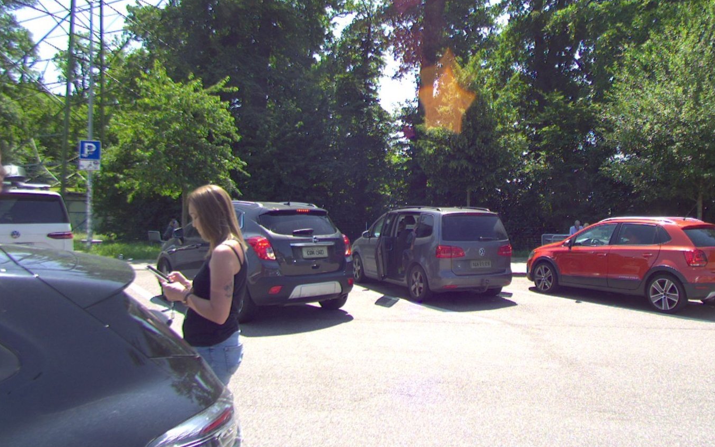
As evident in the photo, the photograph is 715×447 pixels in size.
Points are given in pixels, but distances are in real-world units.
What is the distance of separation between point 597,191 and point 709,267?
53.6ft

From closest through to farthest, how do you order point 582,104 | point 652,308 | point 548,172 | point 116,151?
1. point 652,308
2. point 548,172
3. point 582,104
4. point 116,151

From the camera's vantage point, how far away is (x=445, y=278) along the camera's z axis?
8.59 metres

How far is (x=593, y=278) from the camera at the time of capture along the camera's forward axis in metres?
9.09

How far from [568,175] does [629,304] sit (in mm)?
16921

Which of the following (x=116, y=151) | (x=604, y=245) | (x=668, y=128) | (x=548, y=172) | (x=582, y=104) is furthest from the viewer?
(x=116, y=151)

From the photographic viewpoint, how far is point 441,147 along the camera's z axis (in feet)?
59.3

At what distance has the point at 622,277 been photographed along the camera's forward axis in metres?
8.57

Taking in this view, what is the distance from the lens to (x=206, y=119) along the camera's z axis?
66.1ft

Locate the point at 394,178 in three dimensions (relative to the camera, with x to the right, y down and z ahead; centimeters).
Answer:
(206, -234, 2856)

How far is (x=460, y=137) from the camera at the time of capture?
57.0 feet

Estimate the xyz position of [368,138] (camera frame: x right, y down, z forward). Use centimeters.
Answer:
(68, -460, 2973)

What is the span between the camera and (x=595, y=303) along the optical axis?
8.60m

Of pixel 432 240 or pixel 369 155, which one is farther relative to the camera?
pixel 369 155

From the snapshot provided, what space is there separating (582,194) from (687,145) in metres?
6.46

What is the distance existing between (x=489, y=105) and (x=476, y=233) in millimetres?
10176

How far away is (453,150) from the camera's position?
17.7 m

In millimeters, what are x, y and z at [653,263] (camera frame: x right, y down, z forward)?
(4752, 614, 8061)

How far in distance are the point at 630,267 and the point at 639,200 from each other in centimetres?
1601

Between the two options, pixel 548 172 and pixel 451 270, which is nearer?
pixel 451 270

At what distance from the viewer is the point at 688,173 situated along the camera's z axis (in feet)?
53.2

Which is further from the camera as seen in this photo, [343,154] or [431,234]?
[343,154]

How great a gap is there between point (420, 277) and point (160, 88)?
14035mm
